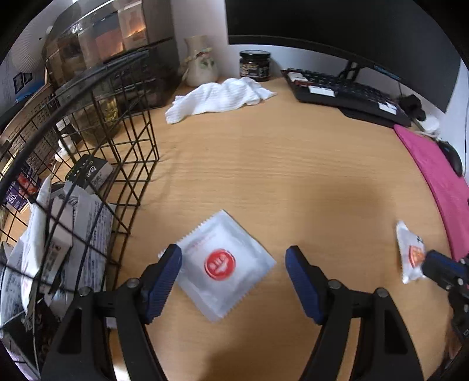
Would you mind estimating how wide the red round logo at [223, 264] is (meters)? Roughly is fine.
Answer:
~0.02 meters
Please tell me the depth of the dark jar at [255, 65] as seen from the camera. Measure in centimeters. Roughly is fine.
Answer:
~28 centimeters
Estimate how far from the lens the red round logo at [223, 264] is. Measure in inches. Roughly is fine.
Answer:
~5 inches
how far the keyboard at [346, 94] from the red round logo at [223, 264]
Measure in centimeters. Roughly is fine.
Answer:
~34 centimeters
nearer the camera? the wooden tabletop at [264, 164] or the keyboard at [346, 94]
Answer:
The wooden tabletop
